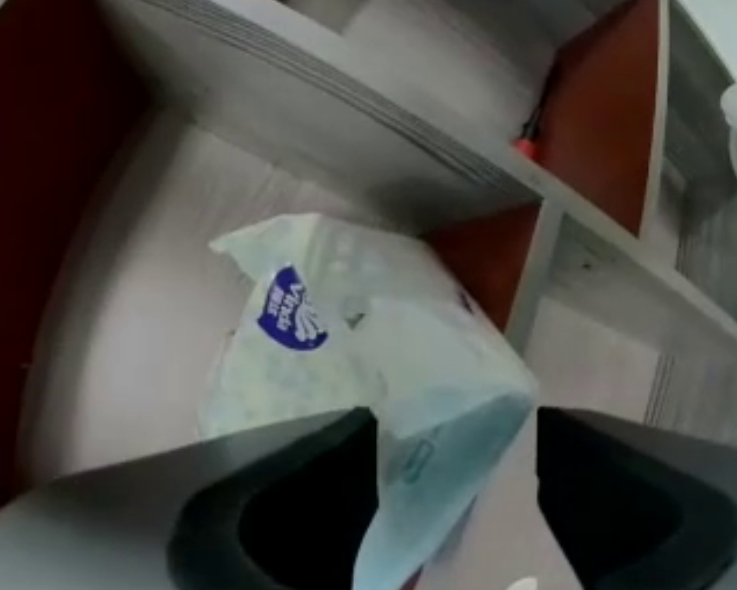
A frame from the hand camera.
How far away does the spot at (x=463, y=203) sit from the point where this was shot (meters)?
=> 0.157 m.
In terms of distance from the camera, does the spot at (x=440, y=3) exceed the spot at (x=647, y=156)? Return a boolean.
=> True
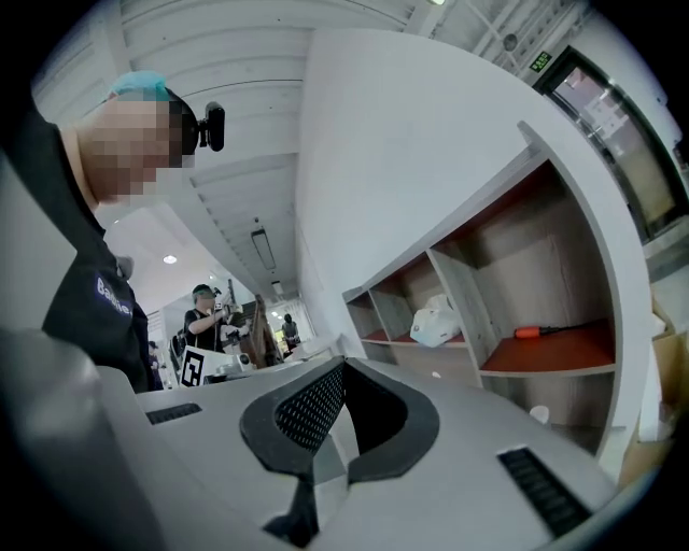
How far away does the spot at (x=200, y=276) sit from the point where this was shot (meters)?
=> 3.477 m.
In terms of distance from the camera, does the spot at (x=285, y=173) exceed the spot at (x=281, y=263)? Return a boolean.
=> False
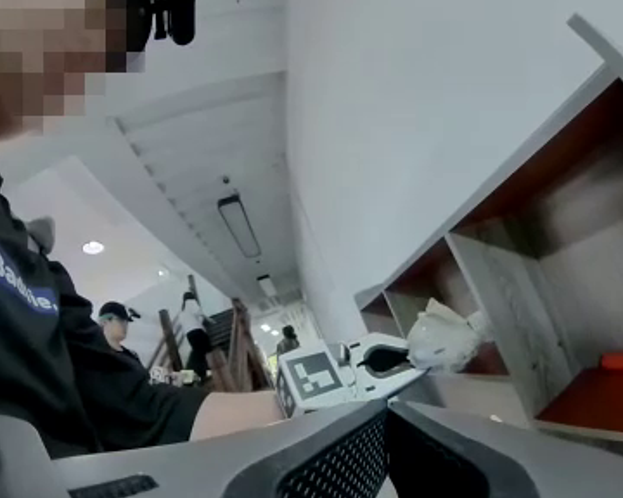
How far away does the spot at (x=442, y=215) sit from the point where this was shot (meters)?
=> 0.522 m.
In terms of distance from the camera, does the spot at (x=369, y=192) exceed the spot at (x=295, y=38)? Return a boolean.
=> False
